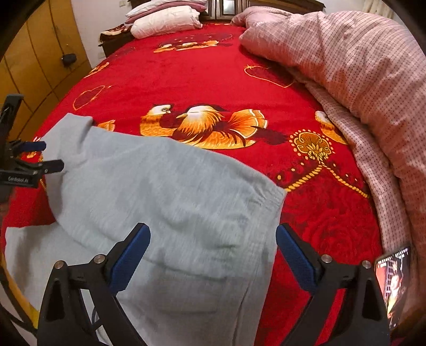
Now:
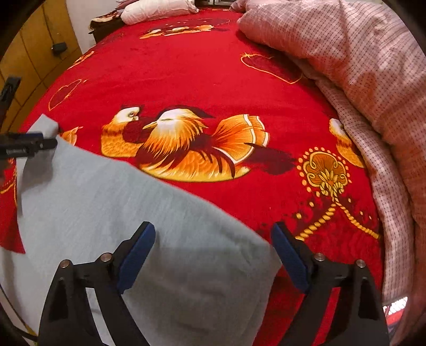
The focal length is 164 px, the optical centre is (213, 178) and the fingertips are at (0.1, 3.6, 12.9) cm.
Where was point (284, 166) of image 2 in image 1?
[280, 140]
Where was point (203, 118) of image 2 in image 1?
[221, 111]
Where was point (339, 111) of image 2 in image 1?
[323, 104]
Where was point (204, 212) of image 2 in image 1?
[227, 163]
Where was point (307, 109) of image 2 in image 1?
[298, 105]
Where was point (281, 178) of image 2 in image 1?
[278, 147]
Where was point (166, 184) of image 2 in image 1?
[199, 148]
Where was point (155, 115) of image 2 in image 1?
[183, 109]
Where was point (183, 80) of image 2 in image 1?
[201, 86]
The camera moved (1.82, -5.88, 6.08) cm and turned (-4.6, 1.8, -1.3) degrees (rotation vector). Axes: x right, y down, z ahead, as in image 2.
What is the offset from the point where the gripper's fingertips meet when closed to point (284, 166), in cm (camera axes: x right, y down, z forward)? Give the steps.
Match in image 1: (280, 140)
Lens distortion: too large to triangulate
Depth by eye ≈ 15.8 cm
Right of the camera ≈ 7.3 cm
Down from the camera ≈ -1.2 cm
From the fingertips = (right, down, depth) - fingertips = (7.3, -1.2, 15.8) - (0.1, 3.6, 12.9) = (7.2, -4.8, 2.9) cm
Would closing now pinch that exact spot? no
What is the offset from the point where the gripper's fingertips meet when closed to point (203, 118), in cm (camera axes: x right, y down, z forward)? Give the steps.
Match in image 1: (221, 111)
Lens distortion: too large to triangulate
Depth by eye ≈ 18.4 cm
Right of the camera ≈ -1.2 cm
Down from the camera ≈ -7.1 cm
From the fingertips = (right, down, depth) - fingertips = (-1.2, -7.1, 18.4) - (0.1, 3.6, 12.9) = (-1.3, -10.7, 5.5) cm
Would closing now pinch that exact spot? no
